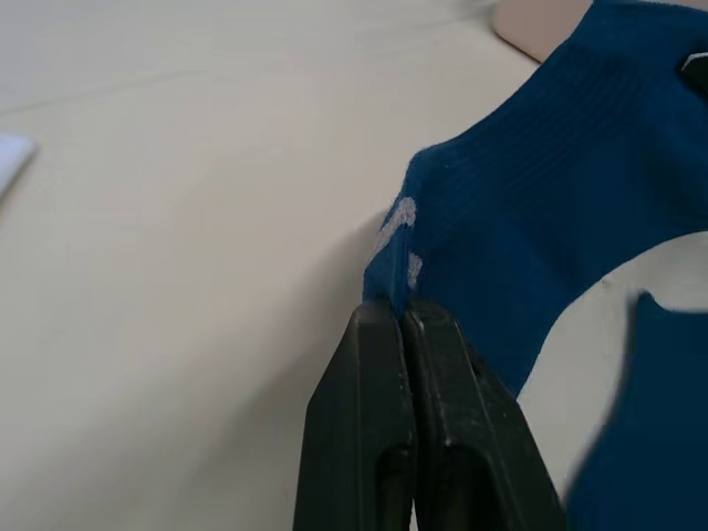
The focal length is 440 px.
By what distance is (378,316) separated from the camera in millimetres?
77

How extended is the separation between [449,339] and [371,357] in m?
0.014

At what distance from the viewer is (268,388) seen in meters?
0.146

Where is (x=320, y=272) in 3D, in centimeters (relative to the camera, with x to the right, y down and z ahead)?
(-1.4, 0.4, 17.9)

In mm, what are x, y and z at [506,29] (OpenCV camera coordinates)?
(130, -201, 373)

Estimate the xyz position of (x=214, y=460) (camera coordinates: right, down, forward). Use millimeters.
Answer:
(-41, 58, 127)

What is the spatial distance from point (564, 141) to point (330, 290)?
9.8 cm

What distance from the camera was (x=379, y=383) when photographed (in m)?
0.063

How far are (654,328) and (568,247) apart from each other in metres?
0.082

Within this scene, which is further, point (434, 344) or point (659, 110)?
point (659, 110)

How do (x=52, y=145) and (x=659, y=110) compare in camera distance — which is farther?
(x=52, y=145)

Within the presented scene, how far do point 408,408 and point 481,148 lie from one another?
0.099m

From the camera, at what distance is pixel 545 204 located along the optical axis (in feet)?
0.479

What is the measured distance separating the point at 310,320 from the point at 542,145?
0.328 ft

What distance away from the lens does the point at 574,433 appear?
0.160m

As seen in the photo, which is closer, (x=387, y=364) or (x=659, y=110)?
(x=387, y=364)

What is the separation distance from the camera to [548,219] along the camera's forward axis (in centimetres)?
14.9

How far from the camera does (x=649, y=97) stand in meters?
0.138

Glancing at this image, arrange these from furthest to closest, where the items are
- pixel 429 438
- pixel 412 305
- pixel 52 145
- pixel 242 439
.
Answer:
1. pixel 52 145
2. pixel 242 439
3. pixel 412 305
4. pixel 429 438

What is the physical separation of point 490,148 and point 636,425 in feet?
0.405

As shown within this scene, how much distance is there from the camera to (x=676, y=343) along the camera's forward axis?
19.8 centimetres

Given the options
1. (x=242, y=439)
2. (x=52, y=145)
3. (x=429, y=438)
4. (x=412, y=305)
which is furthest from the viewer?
(x=52, y=145)

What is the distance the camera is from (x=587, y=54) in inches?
5.43
